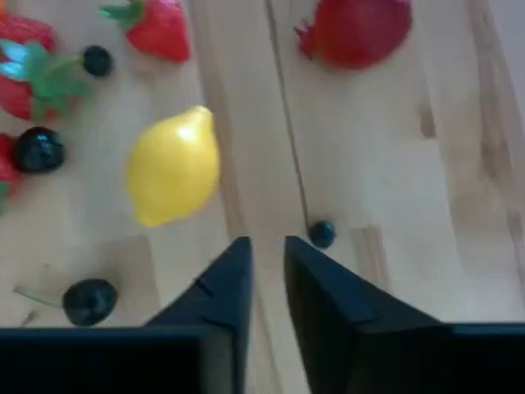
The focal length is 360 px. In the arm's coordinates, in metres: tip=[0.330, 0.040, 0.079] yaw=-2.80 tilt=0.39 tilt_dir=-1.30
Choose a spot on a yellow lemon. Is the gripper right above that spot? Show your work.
Yellow lemon: at (171, 164)
Where the gripper would land: (255, 234)
Error right in the picture ≈ -0.041 m
Error up in the picture ≈ 0.035 m
Picture right, in the arm's axes = (cos(yaw), sin(yaw)) = (cos(-2.80), sin(-2.80)) = (-0.942, -0.335)
Picture up, in the arm's axes = (-sin(yaw), cos(yaw)) = (0.335, -0.942)
Move = error right × picture right + error up × picture up = -0.041 × (-0.942, -0.335) + 0.035 × (0.335, -0.942) = (0.050, -0.019) m
Goal = tip + move = (0.330, 0.040) + (0.050, -0.019) = (0.380, 0.021) m
Length of the move = √(0.050² + (-0.019)²) = 0.053 m
Lined up (within 0.02 m)? 0.053 ≥ 0.02, so no
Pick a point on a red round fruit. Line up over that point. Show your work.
Red round fruit: at (352, 26)
Where the gripper would land: (255, 234)
Error right in the picture ≈ 0.044 m
Error up in the picture ≈ 0.102 m
Picture right, in the arm's axes = (cos(yaw), sin(yaw)) = (cos(-2.80), sin(-2.80)) = (-0.942, -0.335)
Picture up, in the arm's axes = (-sin(yaw), cos(yaw)) = (0.335, -0.942)
Move = error right × picture right + error up × picture up = 0.044 × (-0.942, -0.335) + 0.102 × (0.335, -0.942) = (-0.007, -0.111) m
Goal = tip + move = (0.330, 0.040) + (-0.007, -0.111) = (0.323, -0.071) m
Length of the move = √((-0.007)² + (-0.111)²) = 0.111 m
Already lined up (within 0.02 m)? 0.111 ≥ 0.02, so no
